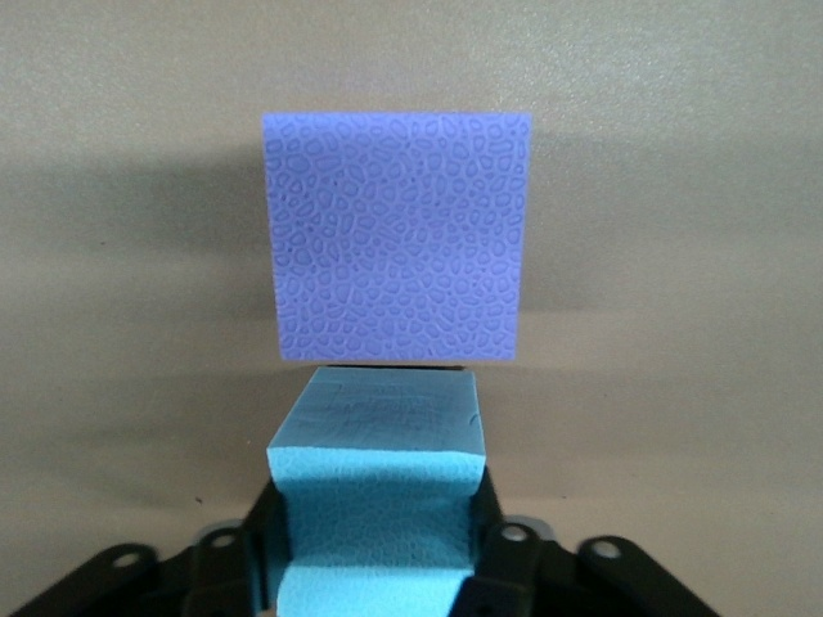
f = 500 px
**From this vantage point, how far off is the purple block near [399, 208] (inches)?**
approx. 4.4 inches

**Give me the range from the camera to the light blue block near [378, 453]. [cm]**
approx. 13.9 centimetres

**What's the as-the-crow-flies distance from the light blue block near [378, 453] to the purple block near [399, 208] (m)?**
approx. 0.069 metres

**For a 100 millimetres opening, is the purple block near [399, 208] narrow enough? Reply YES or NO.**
YES

